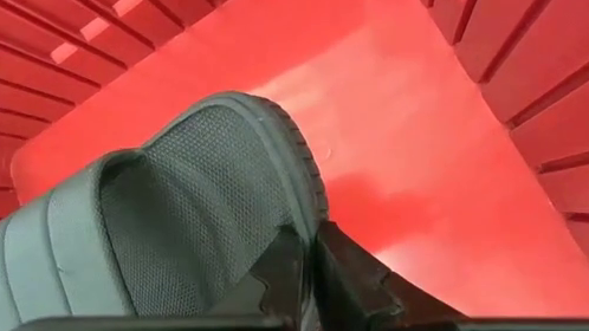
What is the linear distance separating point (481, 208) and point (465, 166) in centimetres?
2.9

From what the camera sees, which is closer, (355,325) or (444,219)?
(355,325)

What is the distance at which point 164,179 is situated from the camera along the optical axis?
129 millimetres

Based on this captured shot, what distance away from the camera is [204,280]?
0.419 feet

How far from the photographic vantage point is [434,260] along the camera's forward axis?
25.8 centimetres

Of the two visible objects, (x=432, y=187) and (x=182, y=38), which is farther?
(x=182, y=38)

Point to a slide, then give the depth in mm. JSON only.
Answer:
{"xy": [167, 208], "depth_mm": 129}

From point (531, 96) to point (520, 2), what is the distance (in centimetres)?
5.3

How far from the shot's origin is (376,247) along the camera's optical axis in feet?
0.880

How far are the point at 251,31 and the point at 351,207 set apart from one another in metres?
0.160

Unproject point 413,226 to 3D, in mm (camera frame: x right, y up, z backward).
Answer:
(80, -41, -263)

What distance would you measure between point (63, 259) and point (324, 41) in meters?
0.241

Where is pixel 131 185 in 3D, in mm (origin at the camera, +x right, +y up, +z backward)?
(-54, -7, -125)

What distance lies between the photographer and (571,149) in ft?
0.626

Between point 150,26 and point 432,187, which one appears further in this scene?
point 150,26

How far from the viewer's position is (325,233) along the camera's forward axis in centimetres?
9.6

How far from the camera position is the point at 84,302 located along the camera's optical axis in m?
0.097

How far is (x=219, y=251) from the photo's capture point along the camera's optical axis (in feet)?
0.418
